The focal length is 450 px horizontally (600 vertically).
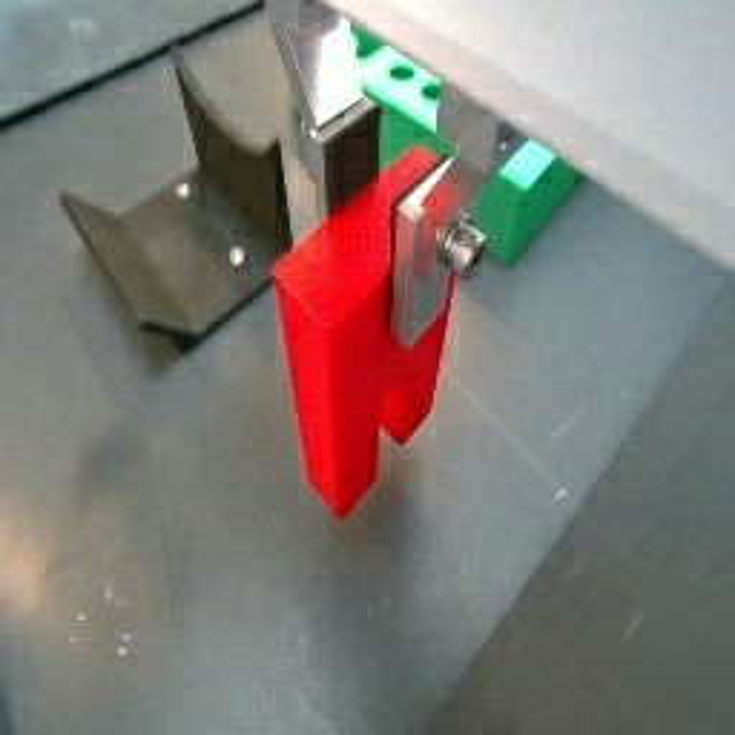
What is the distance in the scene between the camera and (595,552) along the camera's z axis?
195mm

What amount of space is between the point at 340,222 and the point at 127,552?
172 mm

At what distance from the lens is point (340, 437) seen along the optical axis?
0.171m

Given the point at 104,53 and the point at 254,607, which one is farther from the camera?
the point at 104,53

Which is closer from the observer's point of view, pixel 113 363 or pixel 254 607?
pixel 254 607

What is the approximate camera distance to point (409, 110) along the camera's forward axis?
0.313 meters

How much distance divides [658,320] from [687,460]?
0.109 meters

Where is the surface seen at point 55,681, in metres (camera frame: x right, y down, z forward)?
(-0.136, 0.106, 0.199)

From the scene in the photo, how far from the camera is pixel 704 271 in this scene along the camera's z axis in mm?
305

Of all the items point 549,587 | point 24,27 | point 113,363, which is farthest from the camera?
point 24,27

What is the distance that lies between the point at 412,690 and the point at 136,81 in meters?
0.470

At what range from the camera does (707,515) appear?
0.577 feet

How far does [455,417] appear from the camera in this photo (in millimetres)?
258

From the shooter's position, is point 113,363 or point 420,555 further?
point 113,363

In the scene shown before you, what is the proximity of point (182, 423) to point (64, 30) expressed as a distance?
358mm

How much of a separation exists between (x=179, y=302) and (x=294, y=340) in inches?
6.86

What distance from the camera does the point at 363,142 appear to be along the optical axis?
0.469 ft

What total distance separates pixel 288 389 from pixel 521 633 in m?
0.156

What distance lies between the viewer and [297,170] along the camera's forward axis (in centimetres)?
36.7

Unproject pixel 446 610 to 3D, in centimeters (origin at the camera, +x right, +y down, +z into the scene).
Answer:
(4.1, 8.6, 21.0)

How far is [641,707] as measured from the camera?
0.459ft

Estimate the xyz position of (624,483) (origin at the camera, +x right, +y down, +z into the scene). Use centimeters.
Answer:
(12.8, 4.2, 21.4)

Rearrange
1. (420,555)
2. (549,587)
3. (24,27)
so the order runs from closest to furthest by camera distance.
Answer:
(549,587) < (420,555) < (24,27)
